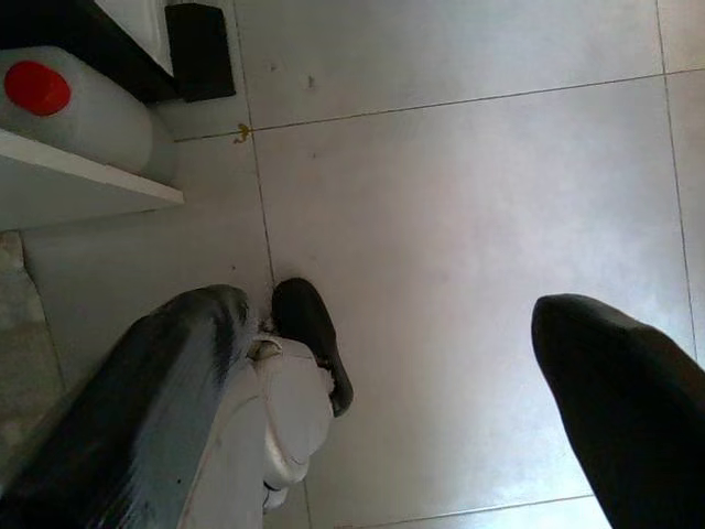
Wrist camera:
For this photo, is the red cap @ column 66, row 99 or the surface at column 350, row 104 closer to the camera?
red cap @ column 66, row 99
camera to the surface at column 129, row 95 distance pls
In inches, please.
21.0
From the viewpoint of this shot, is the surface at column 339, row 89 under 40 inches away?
yes
